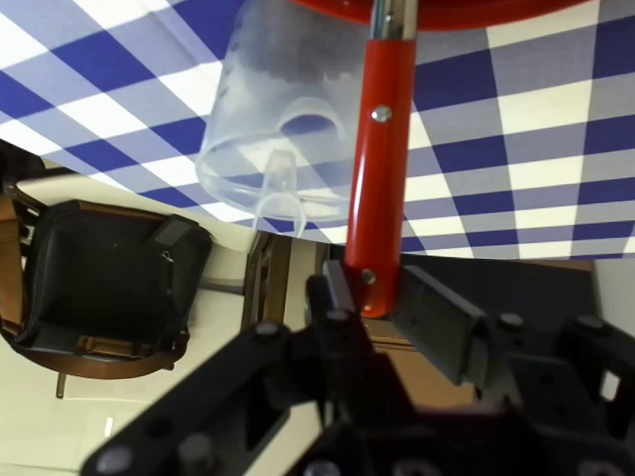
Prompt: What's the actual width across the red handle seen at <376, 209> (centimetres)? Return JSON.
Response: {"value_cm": 1.6}

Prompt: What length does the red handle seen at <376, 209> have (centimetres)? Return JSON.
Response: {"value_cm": 8.7}

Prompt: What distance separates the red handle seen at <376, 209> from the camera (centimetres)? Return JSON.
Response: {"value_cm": 15.4}

